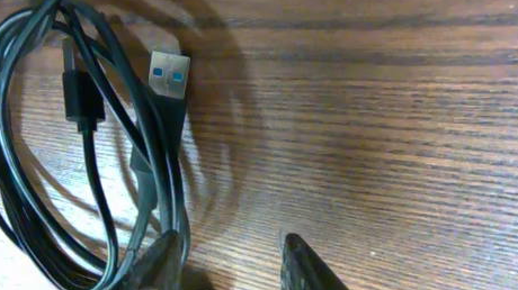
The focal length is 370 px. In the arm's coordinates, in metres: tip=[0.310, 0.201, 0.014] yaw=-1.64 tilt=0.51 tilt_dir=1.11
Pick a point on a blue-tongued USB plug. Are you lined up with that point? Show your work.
Blue-tongued USB plug: at (169, 75)
Going straight down, the gripper lands at: (268, 211)
Gap right in the image: about -0.033 m
Gap up in the image: about 0.041 m
Image right, in the arm's axes = (cos(yaw), sin(yaw)) = (cos(-1.64), sin(-1.64)) = (-0.069, -0.998)
Image up, in the arm's axes = (-sin(yaw), cos(yaw)) = (0.998, -0.069)
Move = gap right * image right + gap up * image up = -0.033 * (-0.069, -0.998) + 0.041 * (0.998, -0.069) = (0.043, 0.030) m
New position = tip + move = (0.310, 0.201) + (0.043, 0.030) = (0.353, 0.231) m
Distance to move = sqrt(0.043^2 + 0.030^2) = 0.052 m
Lined up (within 0.02 m)? 0.052 >= 0.02, so no
